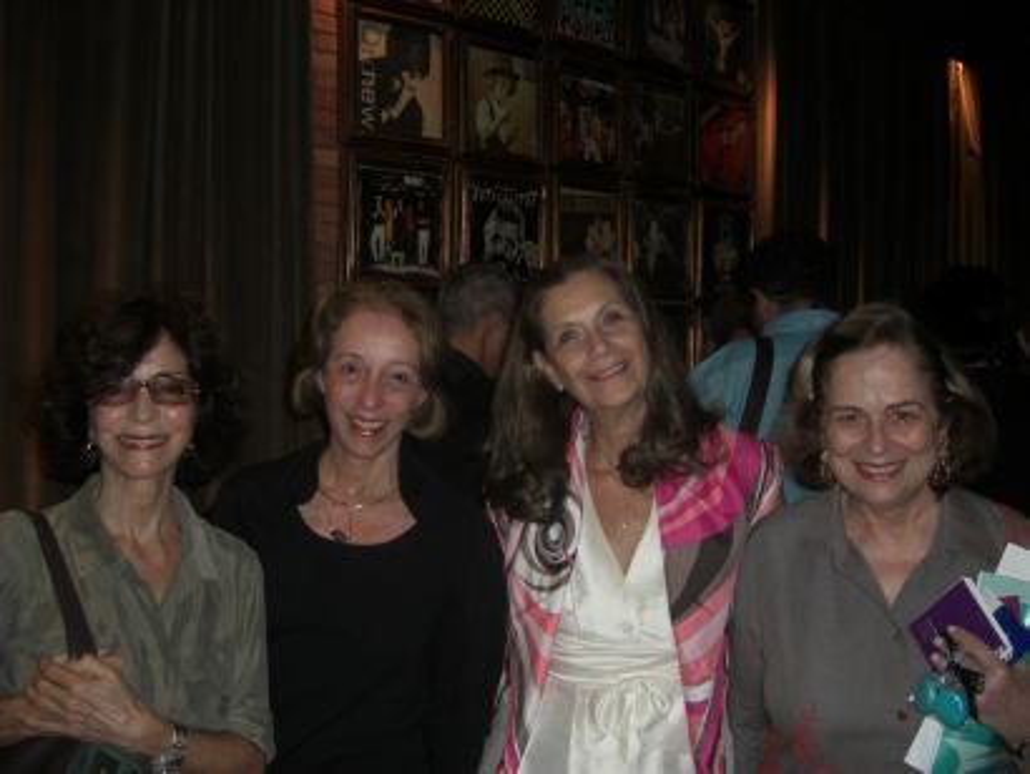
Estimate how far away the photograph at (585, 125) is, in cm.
396.0
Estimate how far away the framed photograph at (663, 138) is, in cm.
426.0
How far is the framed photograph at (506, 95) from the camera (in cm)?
366.0
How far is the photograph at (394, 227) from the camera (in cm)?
338.0
